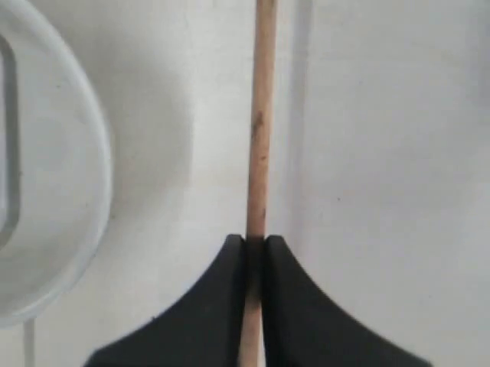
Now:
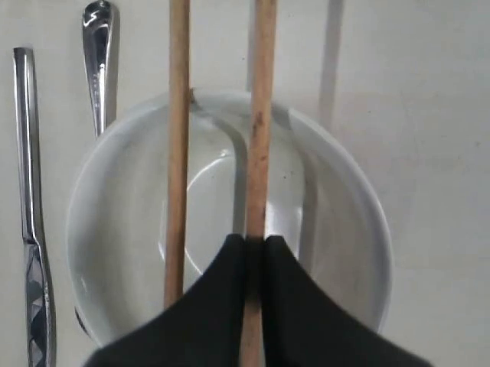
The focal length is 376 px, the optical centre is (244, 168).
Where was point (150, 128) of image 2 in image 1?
out of view
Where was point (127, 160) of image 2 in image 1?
out of view
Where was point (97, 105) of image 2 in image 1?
out of view
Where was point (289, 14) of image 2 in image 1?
out of view
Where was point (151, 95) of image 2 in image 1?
out of view
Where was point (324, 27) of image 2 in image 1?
out of view
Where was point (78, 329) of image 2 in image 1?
out of view
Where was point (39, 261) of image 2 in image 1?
out of view
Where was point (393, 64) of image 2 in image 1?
out of view
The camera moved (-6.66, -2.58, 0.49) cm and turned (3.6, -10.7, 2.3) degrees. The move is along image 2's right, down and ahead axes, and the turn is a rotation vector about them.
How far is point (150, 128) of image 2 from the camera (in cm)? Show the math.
Match in image 1: out of view, so can't triangulate
Estimated depth ≈ 15.0 cm
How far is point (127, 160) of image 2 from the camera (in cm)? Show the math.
Match in image 1: out of view, so can't triangulate
Estimated depth ≈ 15.9 cm
